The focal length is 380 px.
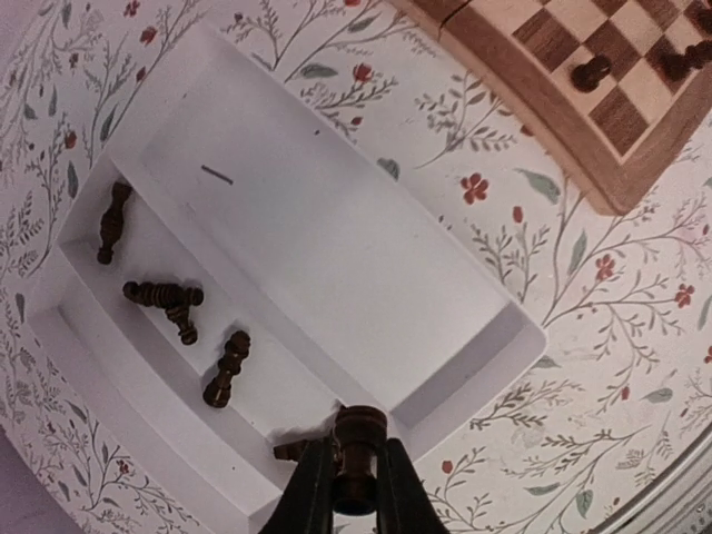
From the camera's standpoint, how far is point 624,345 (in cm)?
19.8

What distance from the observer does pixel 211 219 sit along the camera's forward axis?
224 mm

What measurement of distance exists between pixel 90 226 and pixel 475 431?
0.303 m

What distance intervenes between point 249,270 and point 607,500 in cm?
31.9

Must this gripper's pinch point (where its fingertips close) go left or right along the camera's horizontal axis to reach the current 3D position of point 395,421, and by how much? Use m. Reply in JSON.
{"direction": "right", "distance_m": 0.026}

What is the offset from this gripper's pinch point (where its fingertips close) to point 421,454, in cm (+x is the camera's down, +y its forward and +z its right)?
(5.4, 9.3, 3.7)

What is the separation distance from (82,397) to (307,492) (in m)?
0.253

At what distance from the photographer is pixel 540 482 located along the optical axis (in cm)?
21.6

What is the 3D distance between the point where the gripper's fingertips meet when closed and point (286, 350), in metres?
0.124

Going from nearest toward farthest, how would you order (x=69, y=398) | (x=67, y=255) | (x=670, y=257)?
(x=670, y=257)
(x=67, y=255)
(x=69, y=398)

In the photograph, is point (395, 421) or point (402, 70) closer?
point (402, 70)

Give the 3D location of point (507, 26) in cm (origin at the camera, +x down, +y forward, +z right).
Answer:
(-12.6, 16.4, 8.3)

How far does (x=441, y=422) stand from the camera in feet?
0.656

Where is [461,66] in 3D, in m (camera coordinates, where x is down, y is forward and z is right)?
(-0.113, 0.195, 0.063)

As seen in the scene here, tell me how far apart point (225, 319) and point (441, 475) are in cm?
17.8

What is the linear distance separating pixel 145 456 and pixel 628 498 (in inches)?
14.85

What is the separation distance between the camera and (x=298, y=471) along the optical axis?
0.073 meters

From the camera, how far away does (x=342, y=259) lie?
0.709 ft

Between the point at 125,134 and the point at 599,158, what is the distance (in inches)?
10.96

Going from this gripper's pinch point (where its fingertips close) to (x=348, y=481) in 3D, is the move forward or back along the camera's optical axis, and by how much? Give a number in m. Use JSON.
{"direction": "back", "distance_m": 0.021}

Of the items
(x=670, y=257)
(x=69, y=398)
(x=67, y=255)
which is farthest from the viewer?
(x=69, y=398)

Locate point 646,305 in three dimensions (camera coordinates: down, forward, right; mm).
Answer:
(28, 193, 189)

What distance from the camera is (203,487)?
244 mm

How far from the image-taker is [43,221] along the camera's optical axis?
0.253 meters

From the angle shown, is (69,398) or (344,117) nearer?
(344,117)

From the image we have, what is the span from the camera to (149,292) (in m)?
0.221
